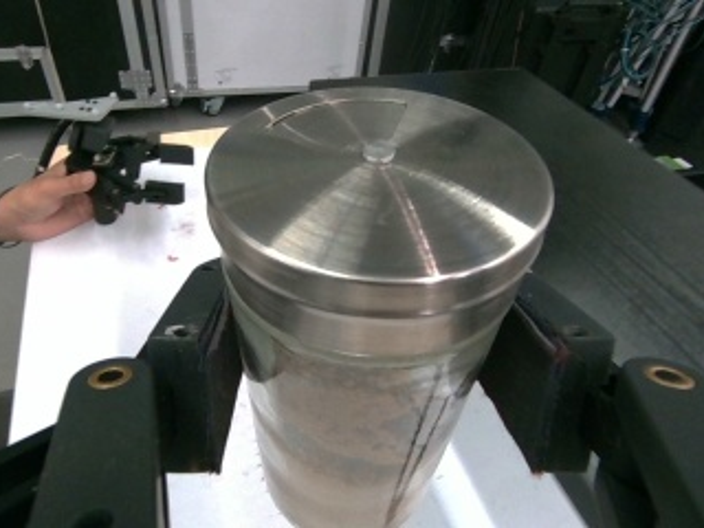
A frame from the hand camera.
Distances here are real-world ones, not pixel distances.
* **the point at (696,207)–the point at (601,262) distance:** 0.10 metres
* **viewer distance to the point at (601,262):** 0.25 metres
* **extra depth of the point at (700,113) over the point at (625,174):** 1.74 metres
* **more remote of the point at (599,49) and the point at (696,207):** the point at (599,49)
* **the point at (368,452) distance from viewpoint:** 0.07 metres
